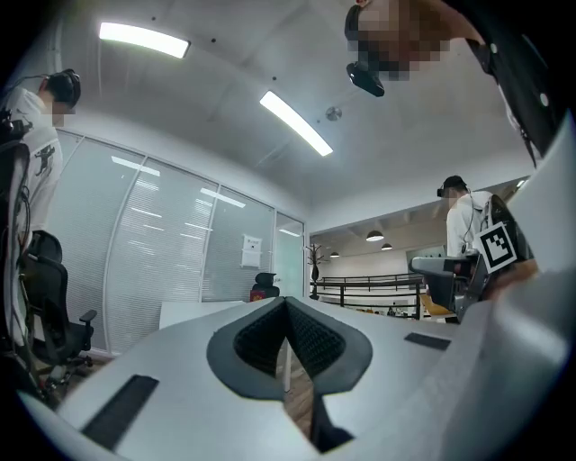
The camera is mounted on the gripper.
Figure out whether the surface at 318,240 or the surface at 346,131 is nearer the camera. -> the surface at 346,131
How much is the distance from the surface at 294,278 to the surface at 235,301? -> approx. 4.3 ft
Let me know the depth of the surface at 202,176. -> approx. 5.4 ft
